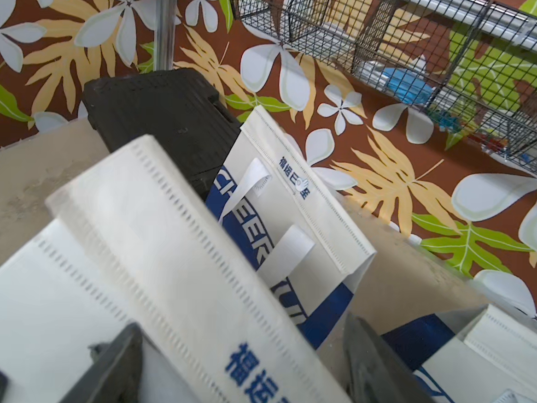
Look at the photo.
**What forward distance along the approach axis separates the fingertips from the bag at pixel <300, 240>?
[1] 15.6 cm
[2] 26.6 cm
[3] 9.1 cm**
1

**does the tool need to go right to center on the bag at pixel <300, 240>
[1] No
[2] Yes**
2

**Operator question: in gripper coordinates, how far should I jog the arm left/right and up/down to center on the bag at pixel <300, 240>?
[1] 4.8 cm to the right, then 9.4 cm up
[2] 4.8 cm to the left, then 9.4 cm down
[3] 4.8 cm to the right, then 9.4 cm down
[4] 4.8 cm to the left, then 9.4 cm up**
3

